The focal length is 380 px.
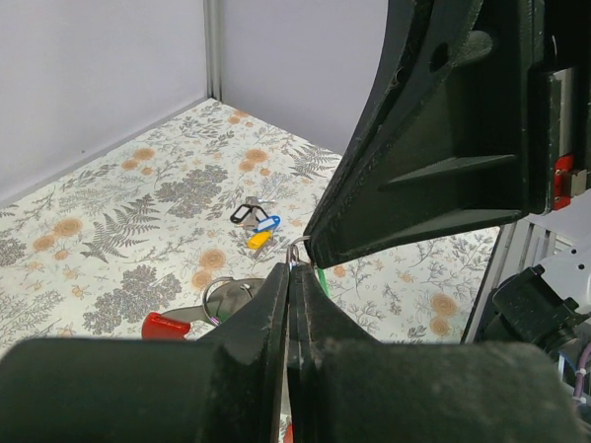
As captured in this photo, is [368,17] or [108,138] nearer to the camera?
[368,17]

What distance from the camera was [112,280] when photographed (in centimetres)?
54.3

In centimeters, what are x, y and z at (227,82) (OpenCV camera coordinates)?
(-16.8, -34.3, 94.8)

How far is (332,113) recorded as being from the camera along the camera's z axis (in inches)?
32.92

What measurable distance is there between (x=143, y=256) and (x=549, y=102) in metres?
0.56

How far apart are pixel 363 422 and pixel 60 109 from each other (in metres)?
0.78

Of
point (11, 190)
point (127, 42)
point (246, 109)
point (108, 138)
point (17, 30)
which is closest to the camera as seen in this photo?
point (17, 30)

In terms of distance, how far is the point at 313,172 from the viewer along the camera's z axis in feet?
2.53

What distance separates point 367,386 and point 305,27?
32.69 inches

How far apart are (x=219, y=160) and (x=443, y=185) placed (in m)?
0.67

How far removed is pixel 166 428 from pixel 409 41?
0.449 ft

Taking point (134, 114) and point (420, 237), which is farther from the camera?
point (134, 114)

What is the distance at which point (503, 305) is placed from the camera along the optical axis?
451 millimetres

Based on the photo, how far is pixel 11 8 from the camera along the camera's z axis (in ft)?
1.76

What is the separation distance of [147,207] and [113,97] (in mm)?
256

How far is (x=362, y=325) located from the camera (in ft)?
1.76

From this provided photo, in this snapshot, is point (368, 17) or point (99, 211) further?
point (368, 17)

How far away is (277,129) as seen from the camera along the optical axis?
2.845 ft

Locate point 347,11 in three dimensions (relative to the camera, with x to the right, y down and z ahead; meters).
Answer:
(0.095, -0.383, 0.698)

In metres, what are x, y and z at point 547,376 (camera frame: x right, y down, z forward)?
(0.021, 0.013, 0.032)

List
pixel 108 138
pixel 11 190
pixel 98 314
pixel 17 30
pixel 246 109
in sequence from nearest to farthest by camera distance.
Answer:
pixel 98 314 → pixel 17 30 → pixel 11 190 → pixel 108 138 → pixel 246 109

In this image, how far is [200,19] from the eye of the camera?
843mm

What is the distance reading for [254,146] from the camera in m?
0.81
